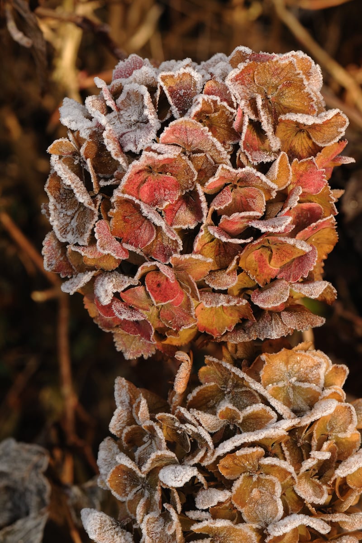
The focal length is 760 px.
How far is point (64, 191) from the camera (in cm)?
29.3
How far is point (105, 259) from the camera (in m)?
0.289
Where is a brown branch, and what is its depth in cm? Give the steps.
Location: (66, 366)
Opposite edges: (62, 292), (70, 442)
Apparent size = sqrt((70 - 62)**2 + (442 - 292)**2) = 150 px
True size ~ 9.0 cm
Distance = focal length * true size / apparent size = 760 * 9.0 / 150 = 45.6 cm
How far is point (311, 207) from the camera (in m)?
0.299
